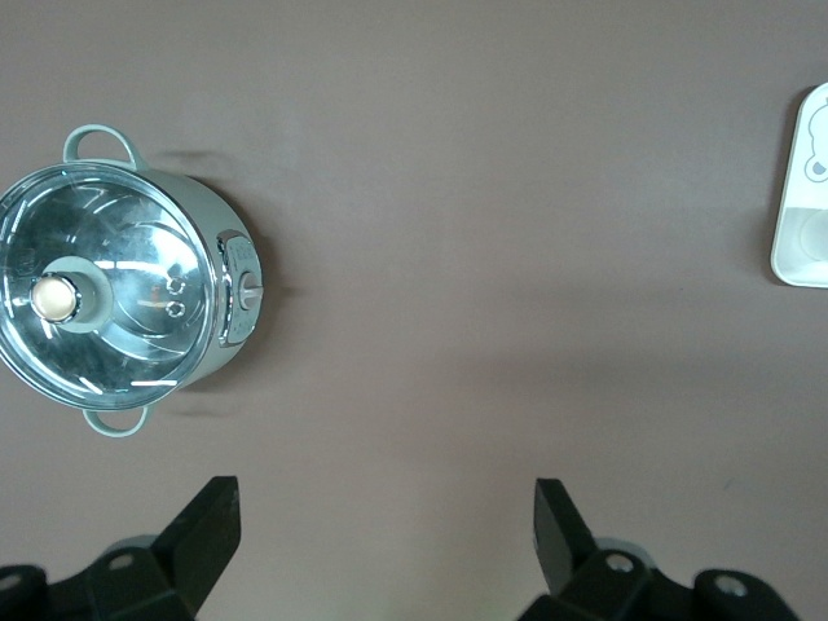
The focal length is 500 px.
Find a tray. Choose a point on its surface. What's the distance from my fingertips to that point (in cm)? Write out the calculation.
Where the fingertips would meet: pixel (386, 505), depth: about 16.4 cm
Tray: pixel (804, 194), depth: about 55.6 cm
Forward = object depth - fingertip depth = 55.6 - 16.4 = 39.2 cm
Right of the fingertips: about 44.2 cm
Down from the fingertips: about -19.8 cm
Total distance = sqrt(forward^2 + right^2 + down^2) = sqrt(39.2^2 + 44.2^2 + (-19.8)^2) = 62.3 cm
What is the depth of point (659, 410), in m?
0.611
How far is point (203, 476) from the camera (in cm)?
65.7
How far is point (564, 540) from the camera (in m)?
0.117
